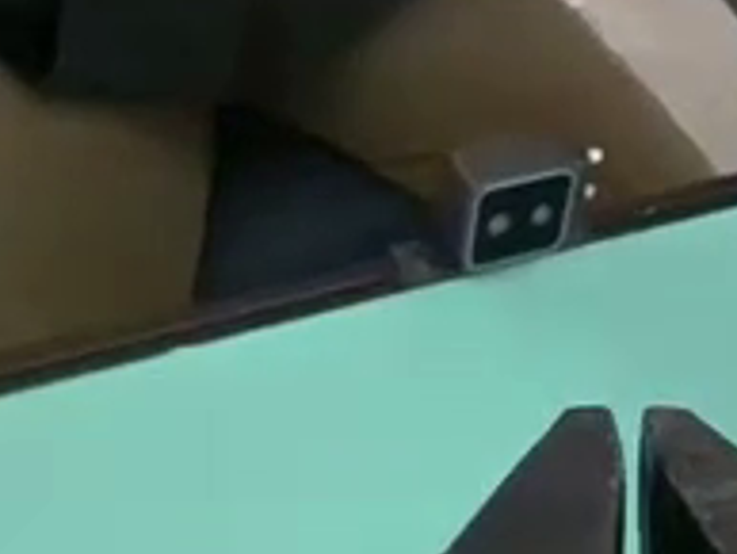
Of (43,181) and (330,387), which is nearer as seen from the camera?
(330,387)

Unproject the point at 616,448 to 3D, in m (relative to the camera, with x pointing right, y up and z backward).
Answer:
(0.020, -0.013, -0.096)

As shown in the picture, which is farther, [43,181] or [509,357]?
[43,181]

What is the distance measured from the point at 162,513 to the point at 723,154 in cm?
164.0

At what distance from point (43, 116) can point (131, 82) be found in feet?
0.200

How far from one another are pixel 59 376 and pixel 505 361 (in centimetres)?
16.2

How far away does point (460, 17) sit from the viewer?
0.928 meters

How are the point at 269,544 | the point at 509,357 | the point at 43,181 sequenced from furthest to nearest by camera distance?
the point at 43,181 → the point at 509,357 → the point at 269,544

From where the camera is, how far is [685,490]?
0.085m

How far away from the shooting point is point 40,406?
1.475ft

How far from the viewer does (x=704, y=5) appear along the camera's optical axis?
2.162 m

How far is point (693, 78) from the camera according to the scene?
2032 millimetres

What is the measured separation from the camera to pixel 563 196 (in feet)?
1.590

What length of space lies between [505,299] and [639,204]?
87 millimetres

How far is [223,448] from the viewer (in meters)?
0.444

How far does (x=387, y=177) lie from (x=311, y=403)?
1.647 feet

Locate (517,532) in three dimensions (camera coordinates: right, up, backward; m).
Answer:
(0.010, -0.017, -0.080)

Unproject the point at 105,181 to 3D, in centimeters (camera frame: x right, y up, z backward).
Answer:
(-16.1, 6.0, -80.7)

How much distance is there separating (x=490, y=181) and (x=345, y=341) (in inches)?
3.22

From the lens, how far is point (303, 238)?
894 mm

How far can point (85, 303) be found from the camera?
30.01 inches

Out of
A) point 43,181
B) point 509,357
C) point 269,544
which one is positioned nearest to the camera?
point 269,544
